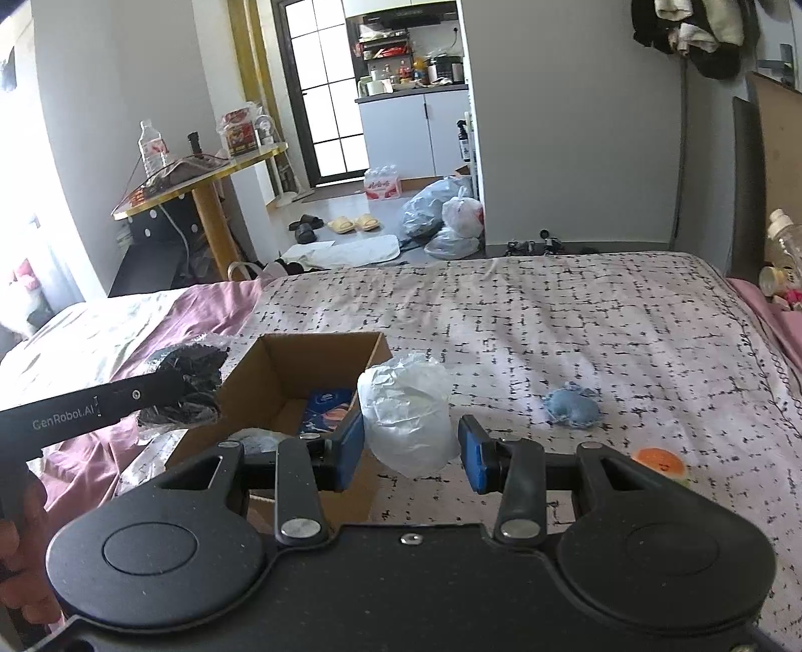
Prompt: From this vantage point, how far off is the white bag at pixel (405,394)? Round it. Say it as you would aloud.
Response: thirteen centimetres

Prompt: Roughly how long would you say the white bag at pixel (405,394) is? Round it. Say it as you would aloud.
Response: four centimetres

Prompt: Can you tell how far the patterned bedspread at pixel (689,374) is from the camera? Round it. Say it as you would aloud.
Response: thirty-seven centimetres

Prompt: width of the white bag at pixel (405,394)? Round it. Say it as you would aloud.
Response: three centimetres

